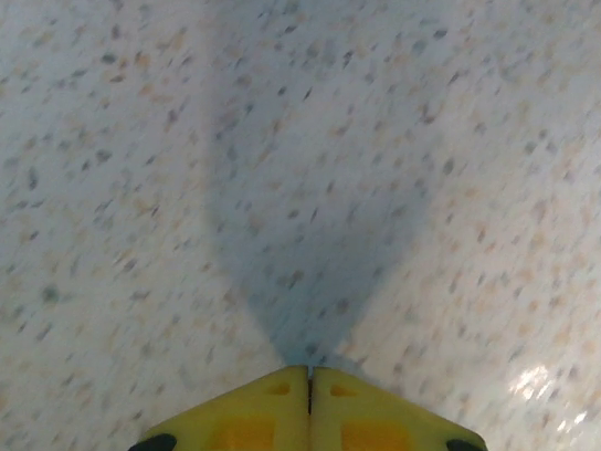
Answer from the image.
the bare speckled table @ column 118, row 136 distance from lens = 4 inches.
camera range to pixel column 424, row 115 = 4 inches.
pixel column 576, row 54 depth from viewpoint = 4 inches.
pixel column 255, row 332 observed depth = 4 inches.
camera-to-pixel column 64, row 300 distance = 4 inches.
